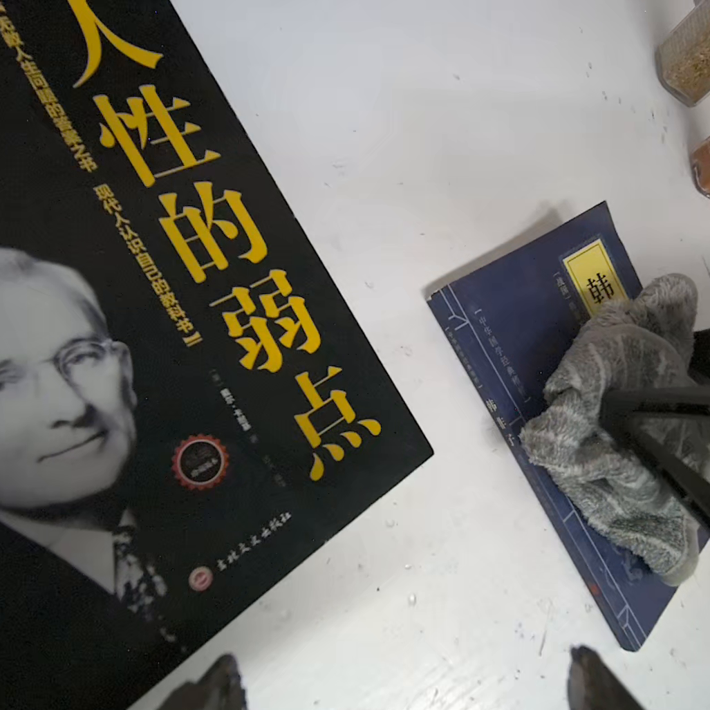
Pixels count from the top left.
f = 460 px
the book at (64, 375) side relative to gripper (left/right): left
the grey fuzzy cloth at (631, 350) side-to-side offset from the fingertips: 102 mm right
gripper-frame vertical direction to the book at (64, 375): up
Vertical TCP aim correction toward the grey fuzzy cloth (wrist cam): up
